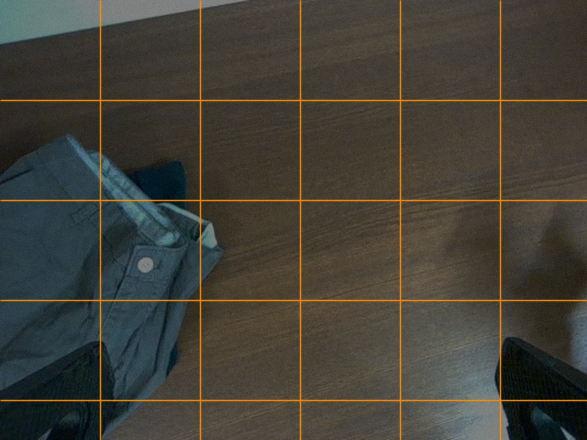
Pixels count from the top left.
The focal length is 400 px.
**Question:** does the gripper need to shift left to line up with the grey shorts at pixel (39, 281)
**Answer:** Yes.

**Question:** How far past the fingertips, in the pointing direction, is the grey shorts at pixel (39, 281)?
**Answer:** 26.9 cm.

